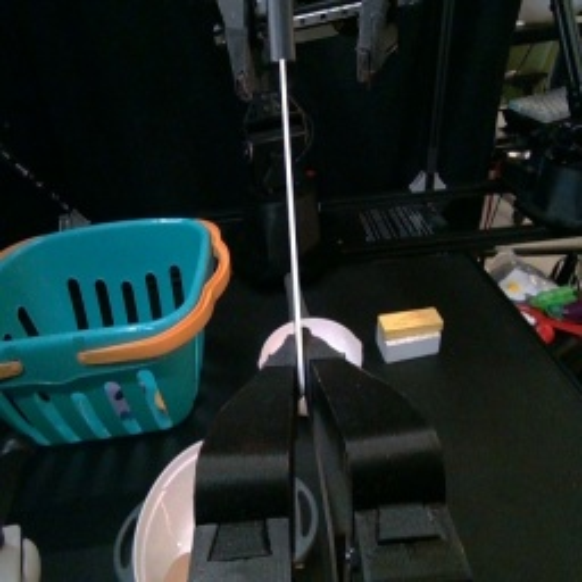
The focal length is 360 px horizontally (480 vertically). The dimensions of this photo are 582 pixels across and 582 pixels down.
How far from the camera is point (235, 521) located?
69 millimetres

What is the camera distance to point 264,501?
70 millimetres

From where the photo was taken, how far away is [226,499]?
0.07m

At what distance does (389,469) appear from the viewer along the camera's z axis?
0.07 metres

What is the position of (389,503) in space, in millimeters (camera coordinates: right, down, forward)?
(19, 31, 71)

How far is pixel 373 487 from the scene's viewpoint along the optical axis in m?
0.07

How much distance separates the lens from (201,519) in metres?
0.07

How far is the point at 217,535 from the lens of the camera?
69mm

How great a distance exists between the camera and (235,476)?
0.07m

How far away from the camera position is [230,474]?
7.0cm
